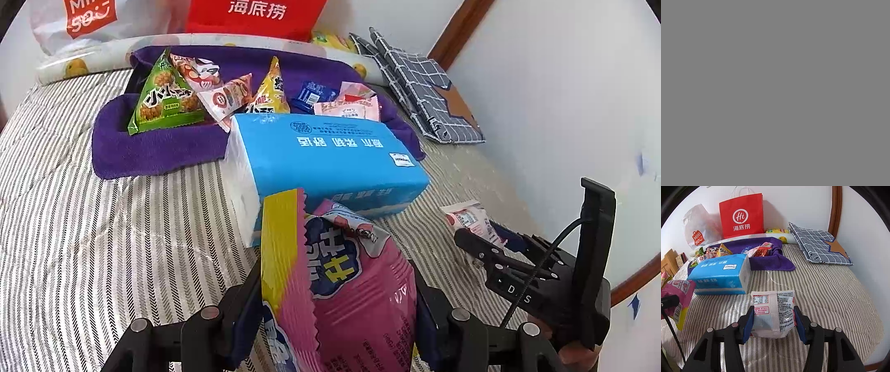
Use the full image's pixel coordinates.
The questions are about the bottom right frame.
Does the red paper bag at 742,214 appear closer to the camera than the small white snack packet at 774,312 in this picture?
Nope.
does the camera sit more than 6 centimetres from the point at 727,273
Yep.
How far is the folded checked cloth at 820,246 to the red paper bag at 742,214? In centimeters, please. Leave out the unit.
39.6
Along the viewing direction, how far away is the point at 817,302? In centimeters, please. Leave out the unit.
16.4
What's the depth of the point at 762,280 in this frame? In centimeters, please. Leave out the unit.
20.9
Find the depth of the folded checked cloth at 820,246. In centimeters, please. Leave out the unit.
31.6
